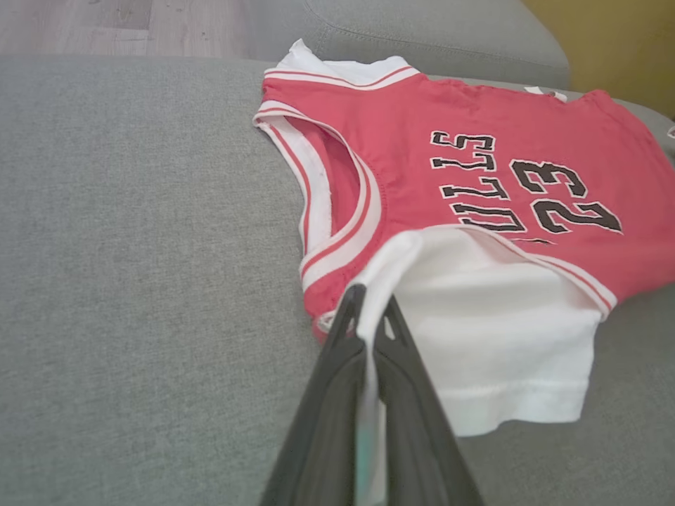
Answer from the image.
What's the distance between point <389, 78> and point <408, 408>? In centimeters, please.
Point <389, 78> and point <408, 408> sit about 35 cm from each other.
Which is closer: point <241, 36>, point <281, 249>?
Of point <241, 36> and point <281, 249>, nearest the camera position is point <281, 249>.
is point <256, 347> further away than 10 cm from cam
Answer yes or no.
Yes
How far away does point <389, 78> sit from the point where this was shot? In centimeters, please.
The picture puts point <389, 78> at a depth of 34 cm.
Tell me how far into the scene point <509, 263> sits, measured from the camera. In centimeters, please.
The distance from the camera to point <509, 263> is 14 cm.
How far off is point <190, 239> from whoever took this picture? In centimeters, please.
From the viewpoint of this photo, point <190, 239> is 20 cm away.
